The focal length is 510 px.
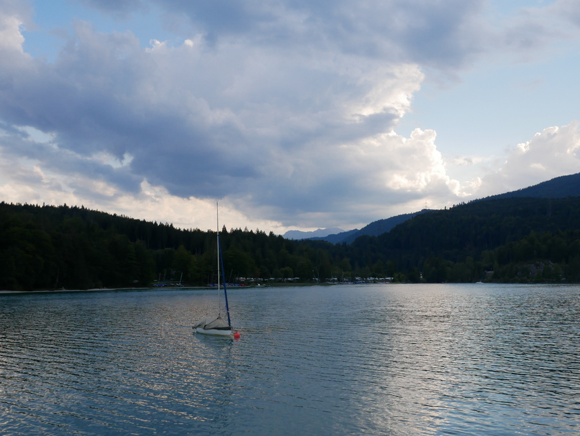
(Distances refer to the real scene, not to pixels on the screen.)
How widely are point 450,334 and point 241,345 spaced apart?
26042 millimetres

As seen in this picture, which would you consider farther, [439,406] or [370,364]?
[370,364]

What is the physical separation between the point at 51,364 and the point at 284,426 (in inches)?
1070

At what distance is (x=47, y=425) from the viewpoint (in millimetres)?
25362

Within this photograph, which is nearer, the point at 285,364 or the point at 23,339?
the point at 285,364

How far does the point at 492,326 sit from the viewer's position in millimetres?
69244

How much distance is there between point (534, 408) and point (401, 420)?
25.6ft

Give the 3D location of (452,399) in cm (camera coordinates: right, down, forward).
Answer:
(950, 1068, 2830)

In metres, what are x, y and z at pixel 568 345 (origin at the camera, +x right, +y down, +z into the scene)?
(28.38, 13.13, 48.50)

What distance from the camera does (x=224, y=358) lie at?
45945mm

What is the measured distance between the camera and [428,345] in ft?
169

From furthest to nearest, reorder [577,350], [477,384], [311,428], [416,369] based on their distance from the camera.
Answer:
[577,350], [416,369], [477,384], [311,428]

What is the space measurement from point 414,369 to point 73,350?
3312cm

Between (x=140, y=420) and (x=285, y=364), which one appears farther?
(x=285, y=364)

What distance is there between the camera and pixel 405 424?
23.4 metres

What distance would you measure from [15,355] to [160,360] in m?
13.6

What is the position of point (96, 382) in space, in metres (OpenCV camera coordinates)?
(-13.08, 11.45, 35.60)

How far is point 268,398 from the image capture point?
29.9 m

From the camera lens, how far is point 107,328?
71.0 m

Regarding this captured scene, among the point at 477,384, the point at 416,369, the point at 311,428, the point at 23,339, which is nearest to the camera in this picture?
the point at 311,428

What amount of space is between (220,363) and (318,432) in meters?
22.0

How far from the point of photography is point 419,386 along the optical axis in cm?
3188

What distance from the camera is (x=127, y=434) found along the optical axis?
23.6 metres
